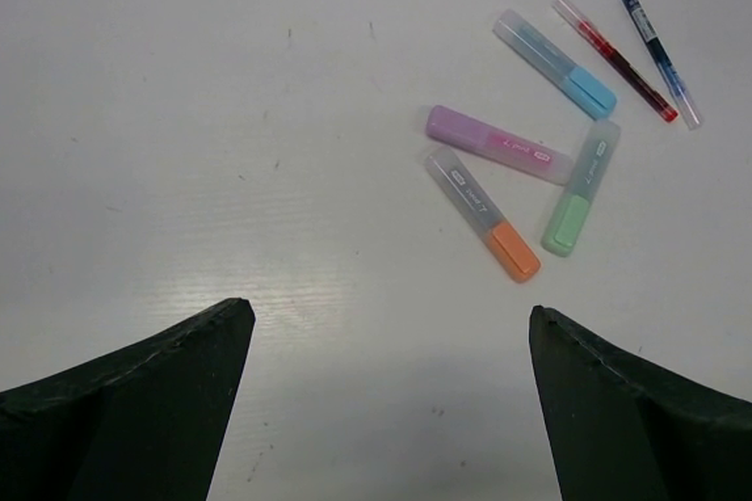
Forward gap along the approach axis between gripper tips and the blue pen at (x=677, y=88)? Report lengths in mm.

306 mm

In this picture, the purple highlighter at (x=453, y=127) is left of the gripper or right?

right

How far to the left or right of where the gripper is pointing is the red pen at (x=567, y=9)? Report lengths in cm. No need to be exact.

14 cm to the right

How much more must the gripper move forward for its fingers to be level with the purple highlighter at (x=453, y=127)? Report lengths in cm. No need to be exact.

24 cm

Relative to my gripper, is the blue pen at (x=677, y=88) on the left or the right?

right

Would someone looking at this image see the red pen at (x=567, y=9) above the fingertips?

yes

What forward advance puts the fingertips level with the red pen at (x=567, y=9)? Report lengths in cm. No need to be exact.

35 cm

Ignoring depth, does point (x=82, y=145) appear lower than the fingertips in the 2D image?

no

